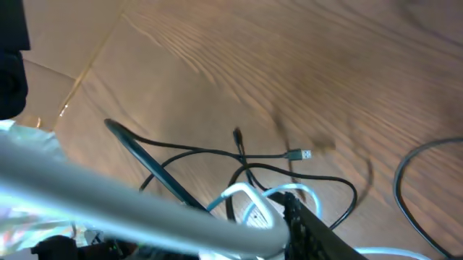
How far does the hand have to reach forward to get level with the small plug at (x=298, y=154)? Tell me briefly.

0.23 metres.

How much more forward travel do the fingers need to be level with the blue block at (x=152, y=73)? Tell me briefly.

I can't see the blue block here.

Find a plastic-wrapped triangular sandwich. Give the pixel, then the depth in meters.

I can't answer that: there isn't a plastic-wrapped triangular sandwich in the photo.

